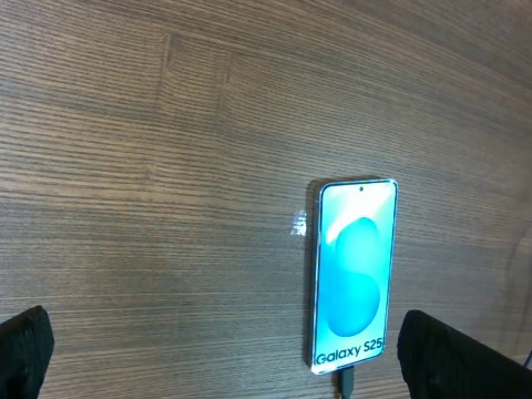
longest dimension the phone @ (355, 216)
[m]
0.145 m
